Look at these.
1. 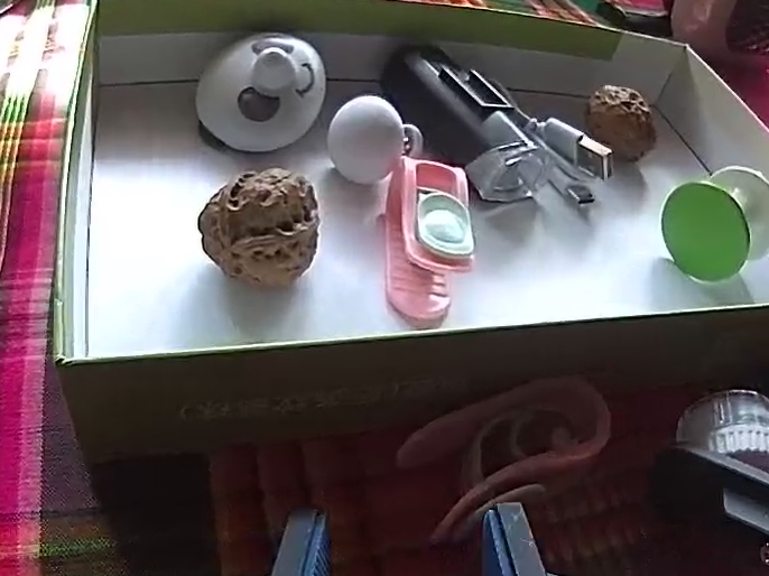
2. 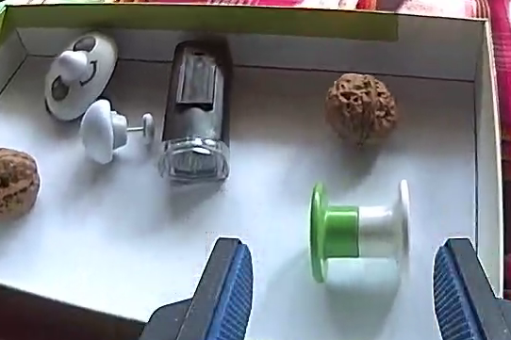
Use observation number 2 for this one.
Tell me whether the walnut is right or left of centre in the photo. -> right
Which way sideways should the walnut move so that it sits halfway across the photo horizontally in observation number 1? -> right
